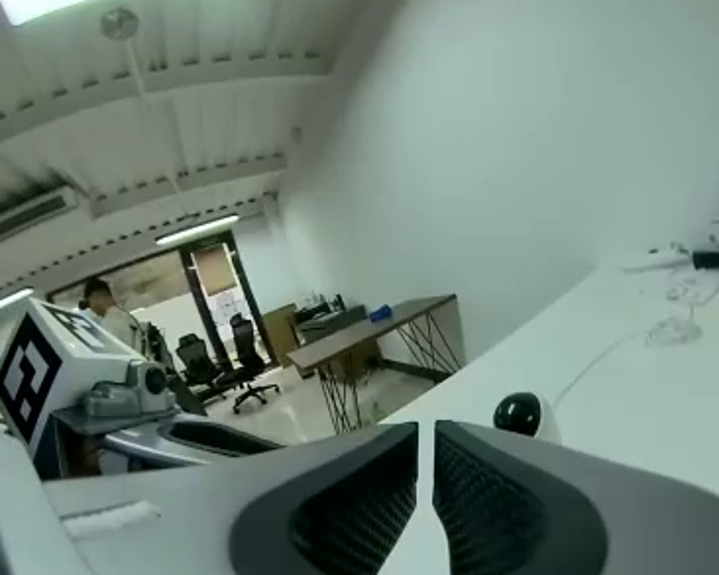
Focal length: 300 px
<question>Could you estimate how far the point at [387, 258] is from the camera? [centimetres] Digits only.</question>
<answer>229.7</answer>
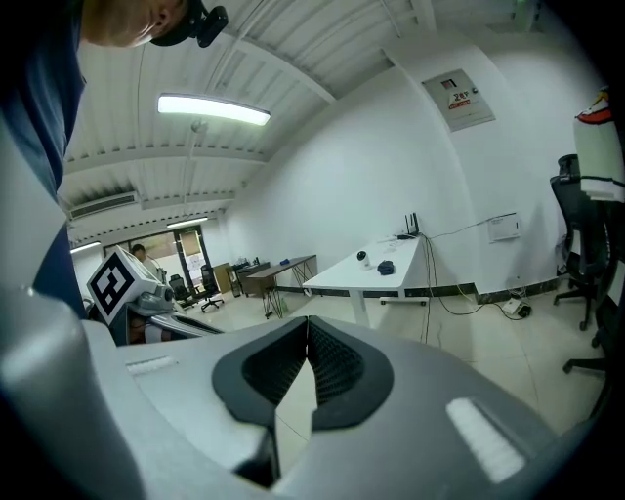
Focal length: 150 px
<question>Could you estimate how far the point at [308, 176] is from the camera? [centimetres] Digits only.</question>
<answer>207.7</answer>
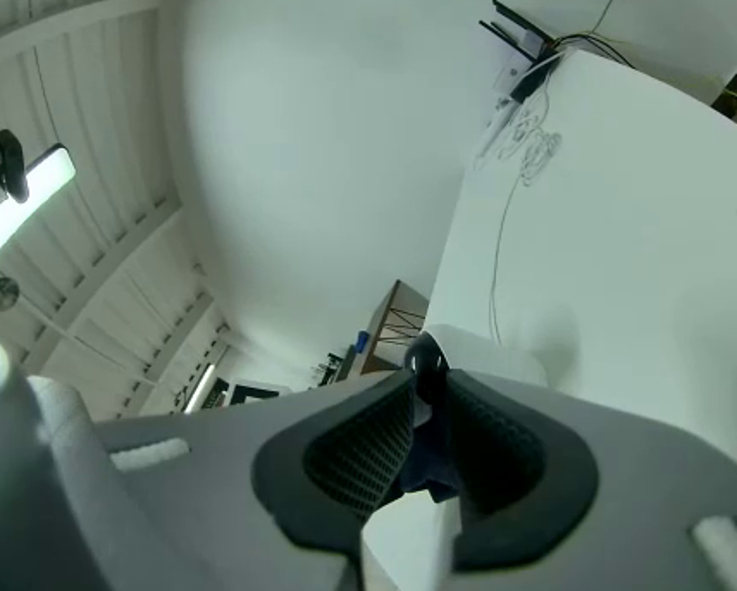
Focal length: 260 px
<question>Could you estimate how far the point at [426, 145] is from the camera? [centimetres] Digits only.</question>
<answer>94.5</answer>
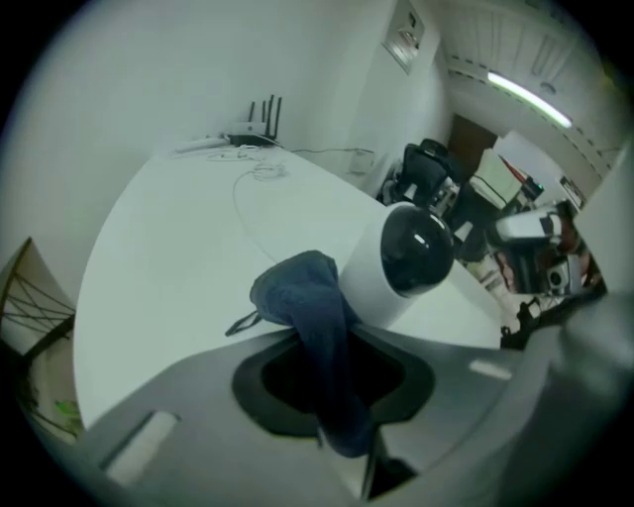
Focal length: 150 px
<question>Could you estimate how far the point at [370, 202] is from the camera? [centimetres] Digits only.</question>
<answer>34.7</answer>
